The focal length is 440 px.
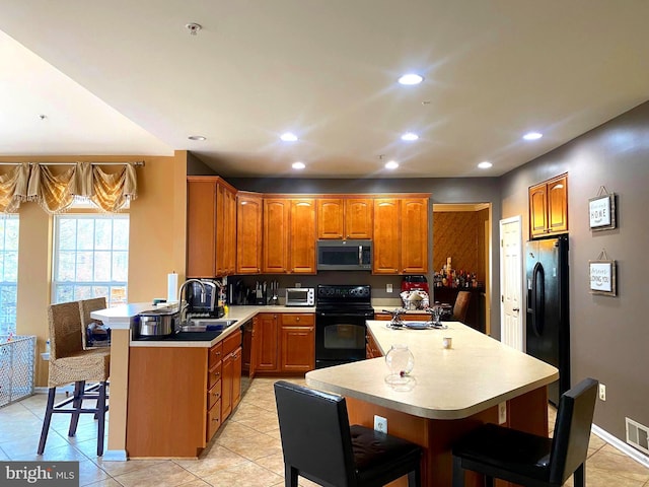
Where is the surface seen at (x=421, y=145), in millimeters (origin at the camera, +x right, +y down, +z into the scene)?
(987, -997, 4469)

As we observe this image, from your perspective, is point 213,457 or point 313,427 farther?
point 213,457

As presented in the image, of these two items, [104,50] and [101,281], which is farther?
[101,281]

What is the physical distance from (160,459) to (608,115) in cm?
436

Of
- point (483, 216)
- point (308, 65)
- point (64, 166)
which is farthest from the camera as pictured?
point (483, 216)

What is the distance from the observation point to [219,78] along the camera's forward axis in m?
2.85

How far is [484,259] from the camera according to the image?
8.15 m

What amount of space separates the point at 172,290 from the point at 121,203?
1.35m

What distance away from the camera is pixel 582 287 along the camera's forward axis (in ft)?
13.1

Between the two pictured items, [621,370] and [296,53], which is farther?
[621,370]

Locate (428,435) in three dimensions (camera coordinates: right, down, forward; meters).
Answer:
(0.46, 0.85, 1.93)

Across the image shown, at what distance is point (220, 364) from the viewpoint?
144 inches

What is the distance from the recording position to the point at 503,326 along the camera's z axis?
587 centimetres

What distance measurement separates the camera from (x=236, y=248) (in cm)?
561

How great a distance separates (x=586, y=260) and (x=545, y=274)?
0.57 m

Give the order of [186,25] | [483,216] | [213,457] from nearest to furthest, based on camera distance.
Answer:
[186,25] → [213,457] → [483,216]

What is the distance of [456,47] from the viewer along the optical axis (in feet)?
7.82

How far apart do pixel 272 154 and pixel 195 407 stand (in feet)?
9.09

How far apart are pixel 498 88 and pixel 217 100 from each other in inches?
78.4

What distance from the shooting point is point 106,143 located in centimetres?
481

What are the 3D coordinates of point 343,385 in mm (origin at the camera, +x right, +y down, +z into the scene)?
(90, 679, 2105)

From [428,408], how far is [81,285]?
4849mm

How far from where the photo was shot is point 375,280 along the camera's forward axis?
245 inches
